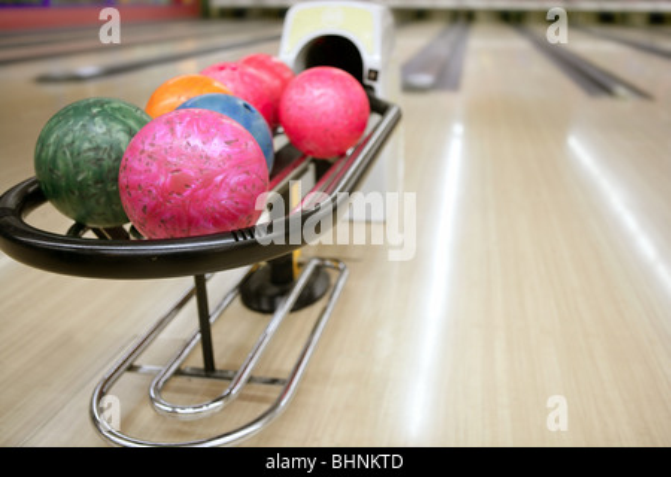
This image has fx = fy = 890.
**Question:** Check if the bowling ball located at 191,175 is closer to camera than the blue bowling ball located at 240,117. Return JSON.
**Answer:** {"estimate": true}

**Question:** Check if the green marbled bowling ball located at 87,158 is closer to camera than the spot at 507,328. Return JSON.
**Answer:** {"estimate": true}

**Question:** Check if the spot at 90,325 is closer to camera than the curved metal tube located at 242,377. Return JSON.
**Answer:** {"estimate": false}

**Question:** What depth does the camera see the orange bowling ball located at 181,93 at (feet)? Return JSON.
**Answer:** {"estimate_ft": 5.8}

**Question:** How far do you reckon the bowling ball located at 191,175 is from the blue bowling ball located at 240,117 (feet)? Return JSON.
**Answer:** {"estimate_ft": 0.9}

**Question:** does the spot at 130,359 sit further than 9 ft away from the lens
Return JSON.
**Answer:** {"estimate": false}

